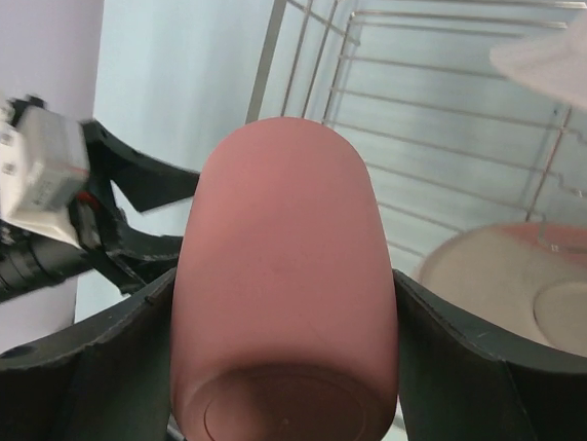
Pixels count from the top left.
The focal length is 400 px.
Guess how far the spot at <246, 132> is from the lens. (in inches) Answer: Around 5.5 inches
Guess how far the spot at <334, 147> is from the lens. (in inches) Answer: Around 5.3 inches
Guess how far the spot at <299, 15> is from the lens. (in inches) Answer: Around 16.5 inches
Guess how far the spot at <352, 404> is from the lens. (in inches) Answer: Around 3.6 inches
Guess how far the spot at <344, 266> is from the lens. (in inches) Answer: Around 3.9 inches
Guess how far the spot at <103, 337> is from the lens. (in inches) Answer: Around 3.1 inches
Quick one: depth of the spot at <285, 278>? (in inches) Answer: Around 3.7 inches
